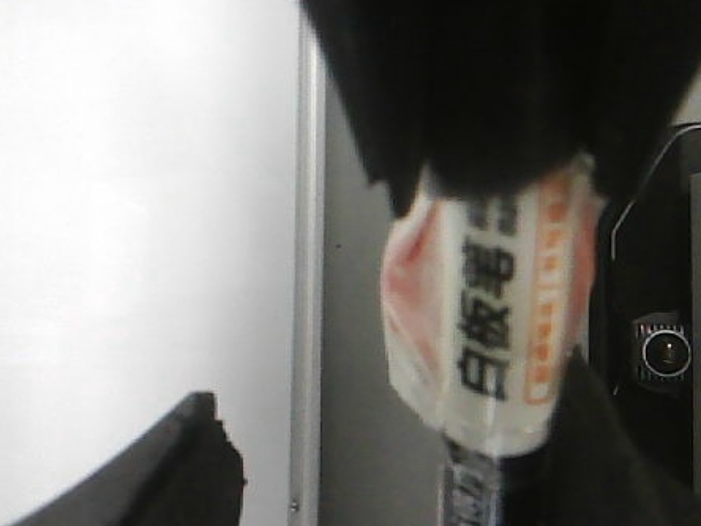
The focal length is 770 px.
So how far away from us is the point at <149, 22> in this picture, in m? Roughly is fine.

0.33

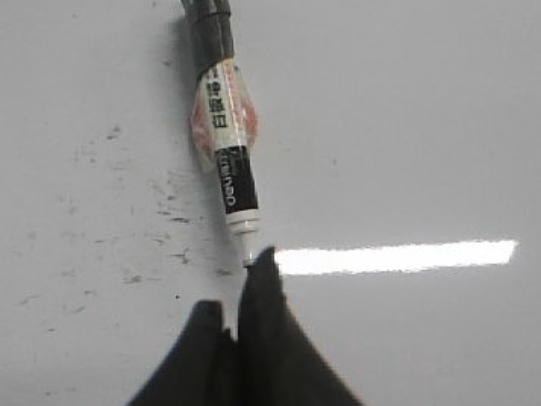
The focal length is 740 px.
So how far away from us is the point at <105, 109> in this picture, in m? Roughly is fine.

0.34

